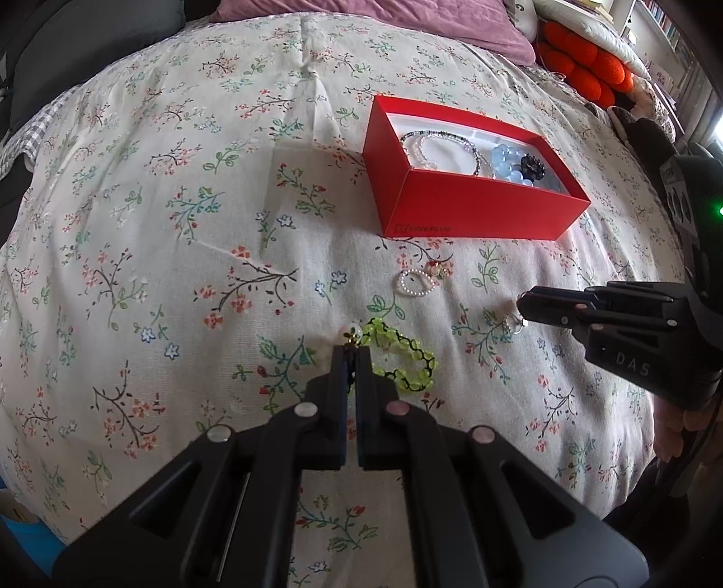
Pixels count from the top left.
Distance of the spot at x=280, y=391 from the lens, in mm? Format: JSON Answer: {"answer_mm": 126}
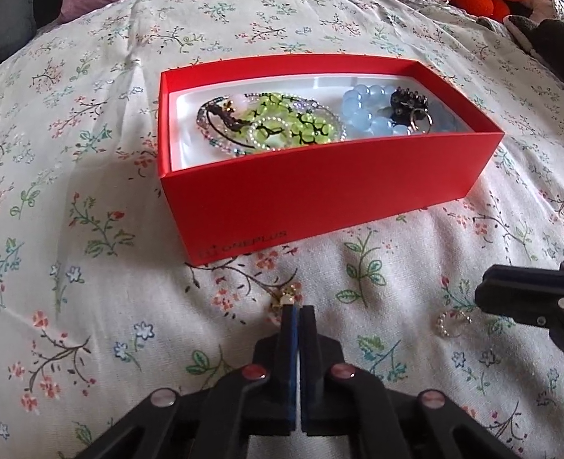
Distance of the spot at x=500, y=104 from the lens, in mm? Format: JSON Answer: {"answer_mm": 266}
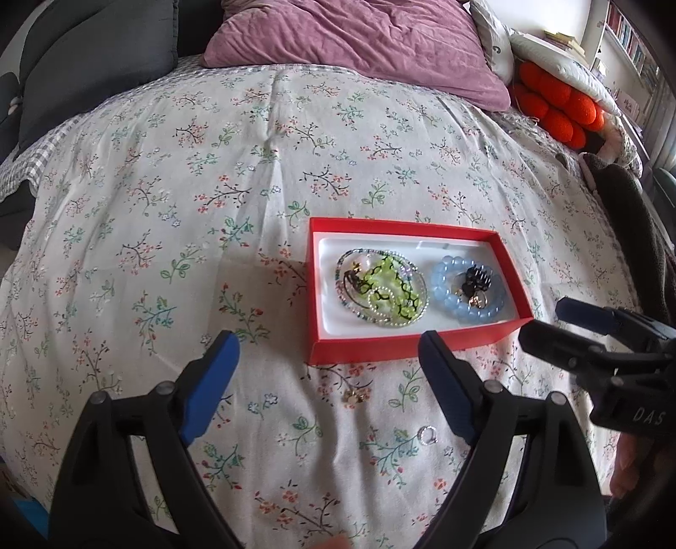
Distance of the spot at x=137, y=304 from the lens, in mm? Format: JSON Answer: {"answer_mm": 179}
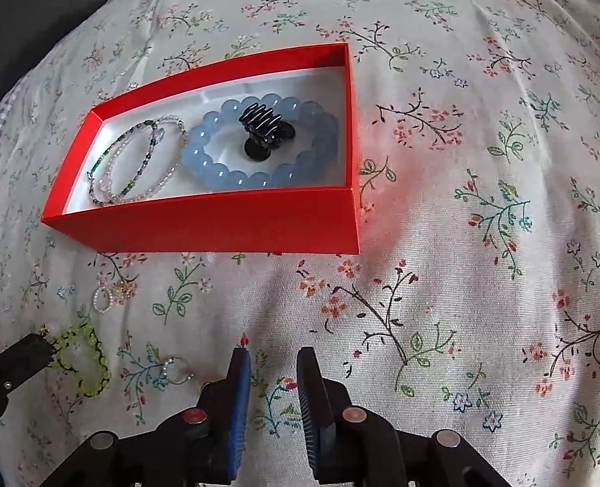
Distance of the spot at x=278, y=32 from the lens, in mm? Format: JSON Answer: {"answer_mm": 220}
